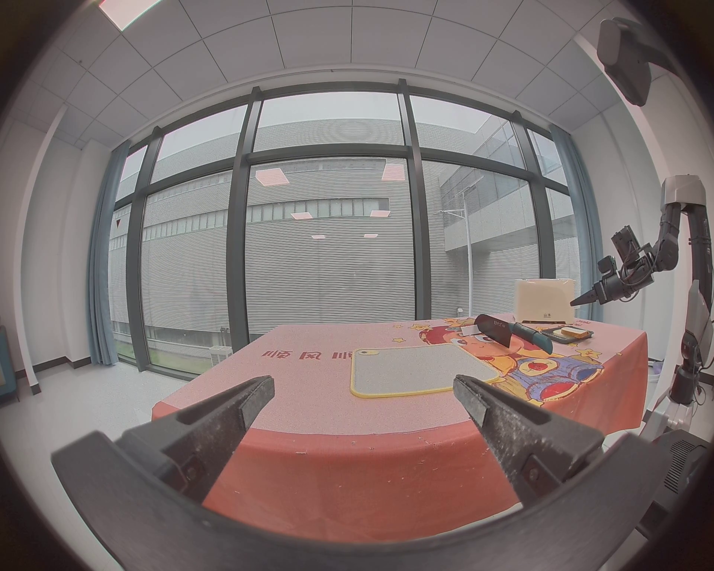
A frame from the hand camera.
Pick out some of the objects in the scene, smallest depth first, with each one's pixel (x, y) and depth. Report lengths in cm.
- gray cutting board: [399, 371]; 34.1 cm
- knife with green handle: [501, 331]; 41.5 cm

